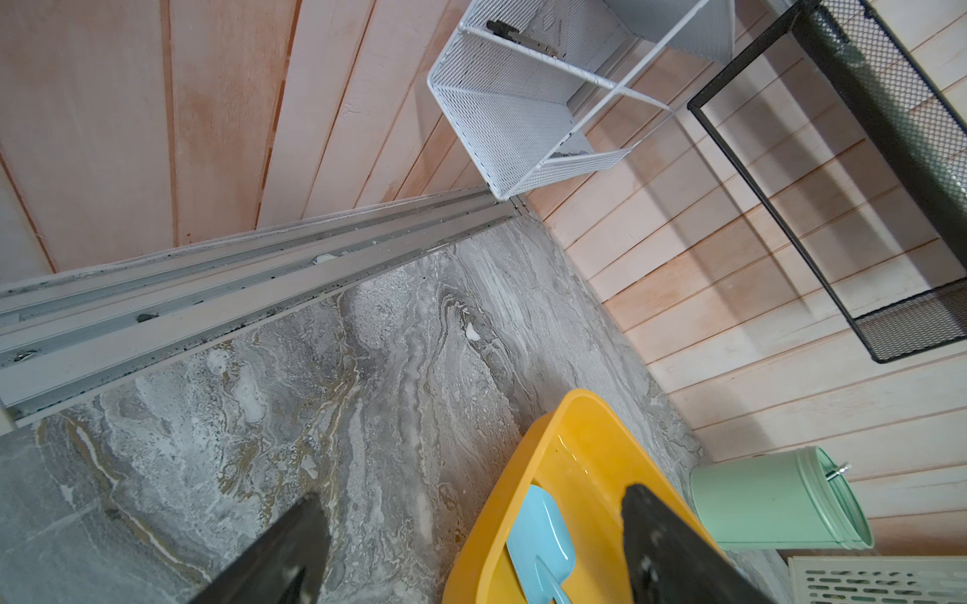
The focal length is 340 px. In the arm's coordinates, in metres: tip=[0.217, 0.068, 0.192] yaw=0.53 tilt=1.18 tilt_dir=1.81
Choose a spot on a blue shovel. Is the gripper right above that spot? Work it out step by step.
Blue shovel: pixel (539, 539)
Going straight down, the gripper lands at: (311, 538)
Error right in the picture ≈ 0.167 m
Error up in the picture ≈ 0.003 m
Picture right, in the arm's axes = (cos(yaw), sin(yaw)) = (cos(0.53), sin(0.53)) = (0.863, 0.506)
Picture up, in the arm's axes = (-sin(yaw), cos(yaw)) = (-0.506, 0.863)
Move = error right × picture right + error up × picture up = 0.167 × (0.863, 0.506) + 0.003 × (-0.506, 0.863) = (0.143, 0.087) m
Goal = tip + move = (0.217, 0.068) + (0.143, 0.087) = (0.360, 0.155) m
Length of the move = √(0.143² + 0.087²) = 0.167 m
Lined up (within 0.02 m)? 0.167 ≥ 0.02, so no
